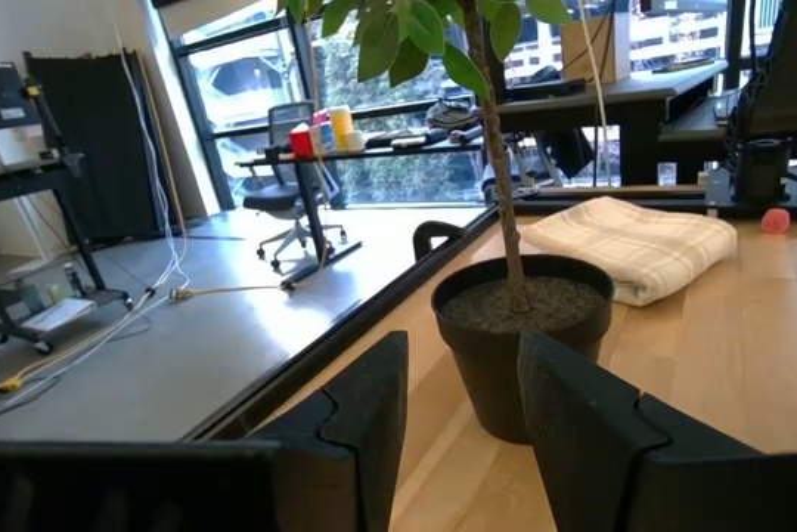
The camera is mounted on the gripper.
[request] Lateral offset direction of the black pot at (483, 349) relative to the TCP: left or right? Reply in plain English.
[reply] The side of the gripper that the black pot at (483, 349) is on is the right.
[request] how far is the leafy potted plant at (535, 293) away from the gripper tips
Reply in plain English.
[reply] The straight-line distance between the gripper tips and the leafy potted plant at (535, 293) is 24.8cm.
